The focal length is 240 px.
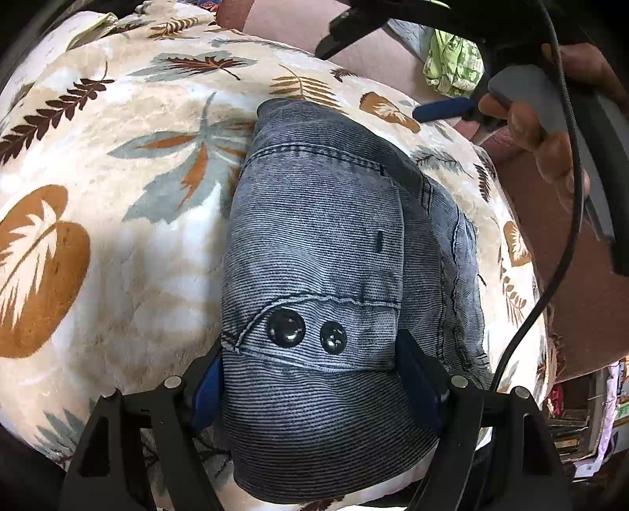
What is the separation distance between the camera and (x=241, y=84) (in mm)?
200

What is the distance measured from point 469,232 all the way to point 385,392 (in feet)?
0.56

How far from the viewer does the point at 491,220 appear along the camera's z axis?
0.868 ft

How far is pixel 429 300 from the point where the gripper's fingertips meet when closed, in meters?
0.07

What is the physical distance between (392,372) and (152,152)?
0.660ft

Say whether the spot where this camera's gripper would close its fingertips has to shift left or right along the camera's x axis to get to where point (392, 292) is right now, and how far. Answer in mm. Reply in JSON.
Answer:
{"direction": "right", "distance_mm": 39}

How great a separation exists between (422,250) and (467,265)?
0.06m

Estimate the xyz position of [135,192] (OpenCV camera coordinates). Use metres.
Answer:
(-0.110, -0.048, 0.115)

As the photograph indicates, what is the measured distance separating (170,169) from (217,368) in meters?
0.13

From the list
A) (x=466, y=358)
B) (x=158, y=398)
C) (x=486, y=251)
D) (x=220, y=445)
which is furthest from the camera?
(x=486, y=251)

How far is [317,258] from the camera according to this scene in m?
0.10

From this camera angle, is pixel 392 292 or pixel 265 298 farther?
pixel 392 292

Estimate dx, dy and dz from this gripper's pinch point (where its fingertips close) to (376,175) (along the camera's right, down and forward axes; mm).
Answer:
(39, -92, 6)

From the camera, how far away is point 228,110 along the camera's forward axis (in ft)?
0.57

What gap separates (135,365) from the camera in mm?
85

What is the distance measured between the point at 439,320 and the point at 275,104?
0.19m

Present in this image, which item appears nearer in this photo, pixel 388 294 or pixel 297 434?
pixel 297 434

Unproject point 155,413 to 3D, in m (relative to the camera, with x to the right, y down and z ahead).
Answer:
(-0.049, 0.044, 0.053)

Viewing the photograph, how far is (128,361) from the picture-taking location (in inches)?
3.32

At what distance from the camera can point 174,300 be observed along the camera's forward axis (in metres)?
0.11

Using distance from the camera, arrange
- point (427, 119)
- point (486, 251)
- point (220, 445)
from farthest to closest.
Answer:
point (486, 251) > point (427, 119) > point (220, 445)

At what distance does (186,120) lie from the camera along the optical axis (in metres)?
0.15

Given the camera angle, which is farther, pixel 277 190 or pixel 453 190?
pixel 453 190

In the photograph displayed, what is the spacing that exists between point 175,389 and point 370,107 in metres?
0.40

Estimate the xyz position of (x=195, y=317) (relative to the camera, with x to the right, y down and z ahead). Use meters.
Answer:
(-0.058, 0.023, 0.108)

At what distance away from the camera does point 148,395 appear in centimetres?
6.2

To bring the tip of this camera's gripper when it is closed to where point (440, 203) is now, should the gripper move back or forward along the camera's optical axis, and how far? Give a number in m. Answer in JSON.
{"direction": "forward", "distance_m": 0.039}
